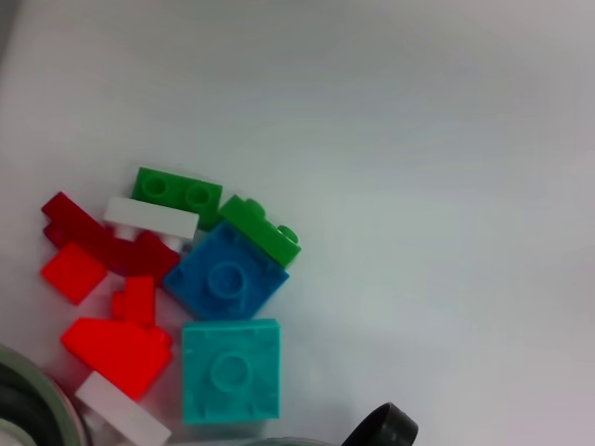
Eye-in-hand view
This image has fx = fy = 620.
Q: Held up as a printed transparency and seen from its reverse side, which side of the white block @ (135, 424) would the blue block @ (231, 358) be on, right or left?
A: left
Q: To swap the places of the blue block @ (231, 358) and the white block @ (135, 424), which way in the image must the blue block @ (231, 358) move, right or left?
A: left
